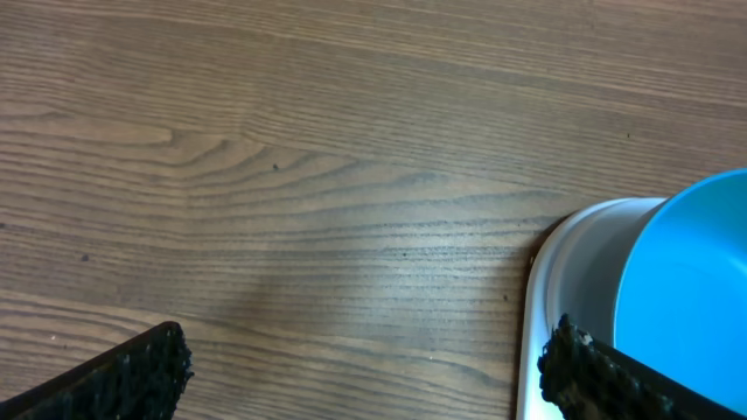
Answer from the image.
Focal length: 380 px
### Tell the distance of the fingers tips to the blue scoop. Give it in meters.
0.211 m.

